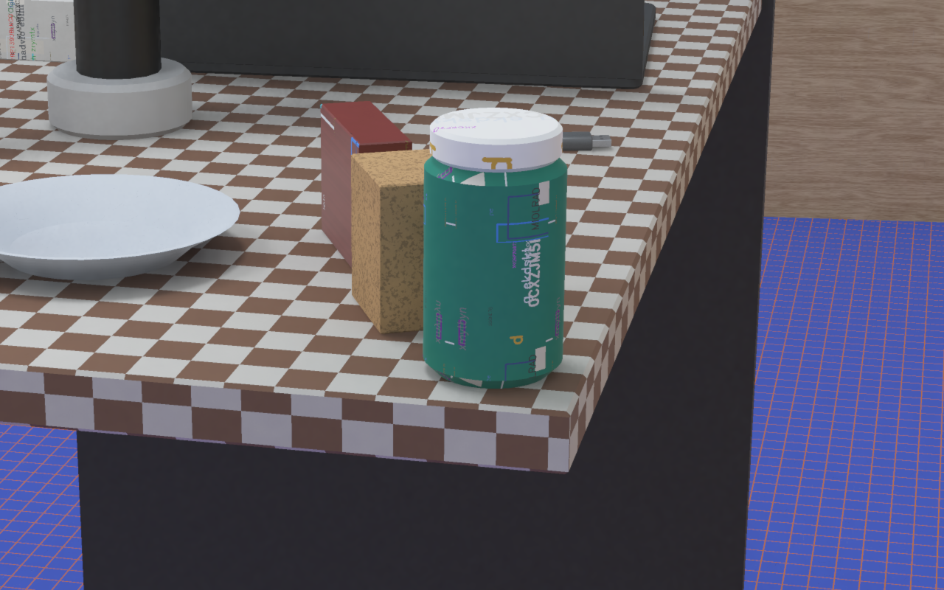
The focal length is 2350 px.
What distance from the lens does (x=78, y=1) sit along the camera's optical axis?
4.767 feet

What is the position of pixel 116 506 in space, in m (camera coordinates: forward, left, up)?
(2.263, 0.343, -0.204)

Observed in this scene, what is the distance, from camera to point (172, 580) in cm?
227.6

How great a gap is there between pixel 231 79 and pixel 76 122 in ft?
0.593

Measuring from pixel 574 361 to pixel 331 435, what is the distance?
0.121 m

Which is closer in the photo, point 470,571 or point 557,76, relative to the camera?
point 557,76

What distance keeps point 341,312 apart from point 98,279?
0.134m

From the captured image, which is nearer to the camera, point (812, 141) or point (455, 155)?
point (455, 155)

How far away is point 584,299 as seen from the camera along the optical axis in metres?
1.176

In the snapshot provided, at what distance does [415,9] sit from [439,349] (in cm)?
56.6

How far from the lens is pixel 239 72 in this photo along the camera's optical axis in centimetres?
162.1

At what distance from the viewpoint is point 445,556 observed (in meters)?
2.209

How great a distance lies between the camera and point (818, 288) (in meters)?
4.119

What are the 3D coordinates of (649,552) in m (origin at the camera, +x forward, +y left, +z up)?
(2.166, -0.164, -0.238)

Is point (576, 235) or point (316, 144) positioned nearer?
point (576, 235)

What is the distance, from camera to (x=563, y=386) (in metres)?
1.061

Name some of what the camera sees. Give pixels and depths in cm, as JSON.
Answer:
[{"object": "jar", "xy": [494, 247], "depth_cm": 102.9}]

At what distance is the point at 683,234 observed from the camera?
206.3 cm
